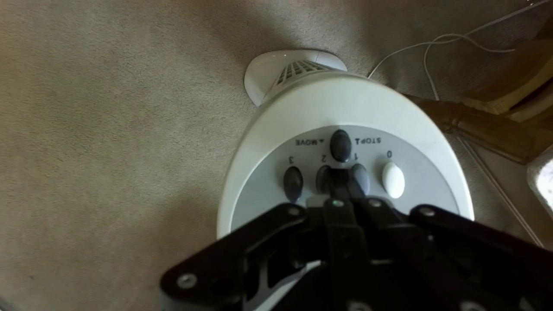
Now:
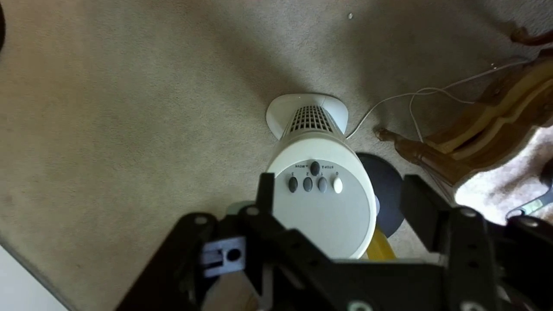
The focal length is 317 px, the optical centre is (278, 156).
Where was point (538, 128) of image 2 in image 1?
out of view
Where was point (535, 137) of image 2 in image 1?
out of view
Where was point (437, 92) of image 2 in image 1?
[458, 40]
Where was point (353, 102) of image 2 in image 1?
[353, 58]
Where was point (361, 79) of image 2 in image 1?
[362, 28]
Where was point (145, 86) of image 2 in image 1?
[85, 51]
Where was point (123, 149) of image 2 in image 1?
[68, 134]
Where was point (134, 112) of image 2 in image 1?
[75, 86]
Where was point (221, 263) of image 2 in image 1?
on the gripper
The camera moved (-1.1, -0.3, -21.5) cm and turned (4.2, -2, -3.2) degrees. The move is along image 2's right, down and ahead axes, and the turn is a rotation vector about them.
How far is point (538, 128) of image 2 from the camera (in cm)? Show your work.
Same point in image 1: out of view, so can't triangulate
Depth by eye ≈ 52.7 cm
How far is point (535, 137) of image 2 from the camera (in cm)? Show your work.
Same point in image 1: out of view, so can't triangulate
Depth by eye ≈ 52.9 cm
